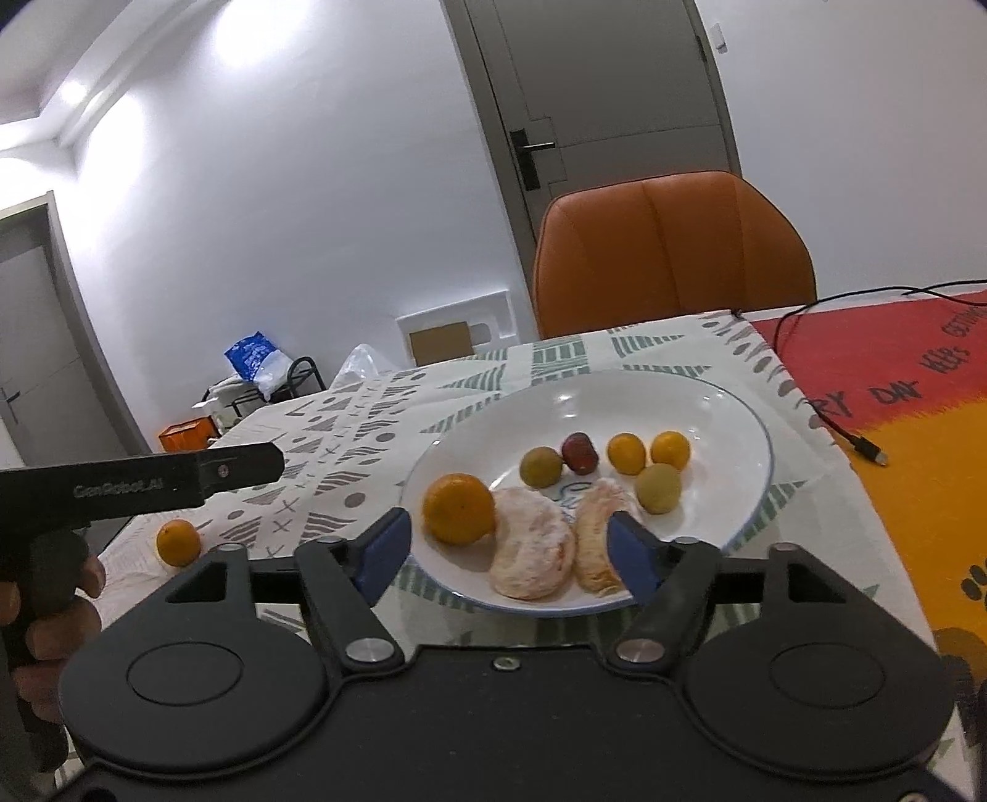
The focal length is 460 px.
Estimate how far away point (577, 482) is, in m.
0.28
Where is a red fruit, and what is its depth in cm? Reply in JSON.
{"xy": [579, 453], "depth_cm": 27.7}
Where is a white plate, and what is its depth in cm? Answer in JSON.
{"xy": [733, 425], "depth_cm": 24.1}
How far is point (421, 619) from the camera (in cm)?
21.9
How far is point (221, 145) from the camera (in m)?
1.51
